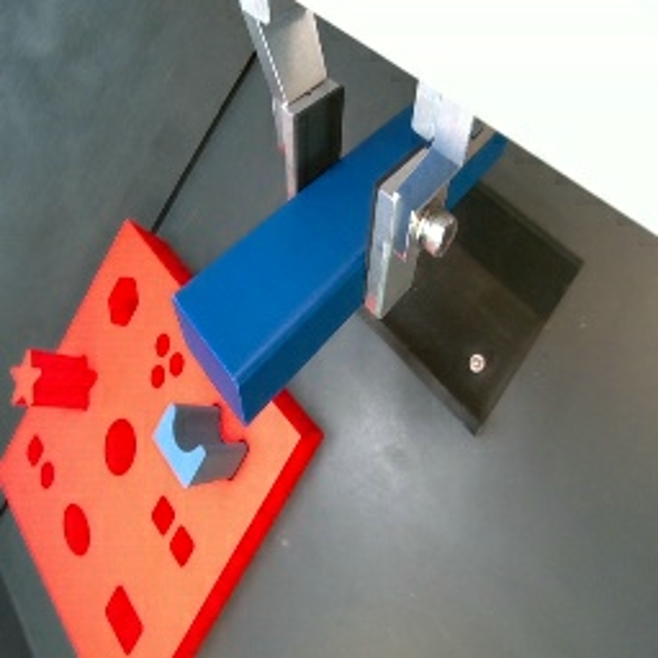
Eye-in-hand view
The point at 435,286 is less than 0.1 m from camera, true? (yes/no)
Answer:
No.
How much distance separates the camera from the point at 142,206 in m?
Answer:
Maybe 0.403 m.
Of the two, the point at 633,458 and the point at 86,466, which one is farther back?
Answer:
The point at 86,466, I'd say.
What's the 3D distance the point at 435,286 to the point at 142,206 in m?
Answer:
Best guess: 0.292 m.
